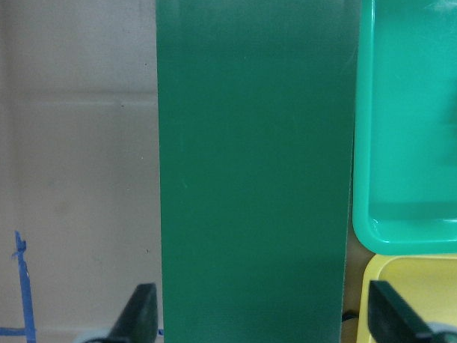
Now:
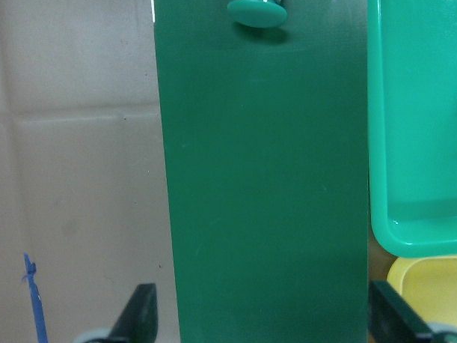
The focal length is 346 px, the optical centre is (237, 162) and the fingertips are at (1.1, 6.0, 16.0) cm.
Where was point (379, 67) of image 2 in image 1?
[369, 72]
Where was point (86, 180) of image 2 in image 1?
[80, 163]
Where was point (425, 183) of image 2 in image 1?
[407, 185]
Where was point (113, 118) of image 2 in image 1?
[111, 104]
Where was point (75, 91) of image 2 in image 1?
[74, 76]
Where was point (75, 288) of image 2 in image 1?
[63, 268]
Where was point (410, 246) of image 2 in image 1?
[387, 244]
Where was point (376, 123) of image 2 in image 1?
[363, 124]
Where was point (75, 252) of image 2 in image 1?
[65, 233]
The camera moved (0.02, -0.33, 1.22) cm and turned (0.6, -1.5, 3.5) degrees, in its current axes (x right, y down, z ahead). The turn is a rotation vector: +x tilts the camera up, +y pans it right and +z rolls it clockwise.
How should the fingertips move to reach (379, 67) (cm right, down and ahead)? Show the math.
Same point in image 1: (369, 72)
Lens distortion: small
Corrected for the turn = (369, 72) rotated by (-0.6, 1.5, -3.5) degrees = (373, 67)
Parallax in x = 373 - 379 = -6 px, too small to triangulate
Estimated depth: about 28.5 cm
Right of the camera = (x - centre x) * depth / focal length = (379 - 237) * 28.5 / 346 = 11.7 cm
Down from the camera = (y - centre y) * depth / focal length = (67 - 162) * 28.5 / 346 = -7.8 cm
From the fingertips = (right, down, depth) - fingertips = (11.7, -7.8, 28.5) - (1.1, 6.0, 16.0) = (10.6, -13.8, 12.5) cm
Would the fingertips close on that exact spot? no
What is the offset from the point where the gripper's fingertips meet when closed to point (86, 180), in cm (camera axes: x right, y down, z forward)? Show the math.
Same point in image 1: (80, 163)
Lens distortion: small
Corrected for the turn = (80, 163) rotated by (-0.6, 1.5, -3.5) degrees = (91, 176)
Parallax in x = 91 - 86 = 5 px, too small to triangulate
Estimated depth: about 32.9 cm
Right of the camera = (x - centre x) * depth / focal length = (86 - 237) * 32.9 / 346 = -14.4 cm
Down from the camera = (y - centre y) * depth / focal length = (180 - 162) * 32.9 / 346 = 1.7 cm
From the fingertips = (right, down, depth) - fingertips = (-14.4, 1.7, 32.9) - (1.1, 6.0, 16.0) = (-15.5, -4.3, 16.9) cm
Would the fingertips close on that exact spot? no
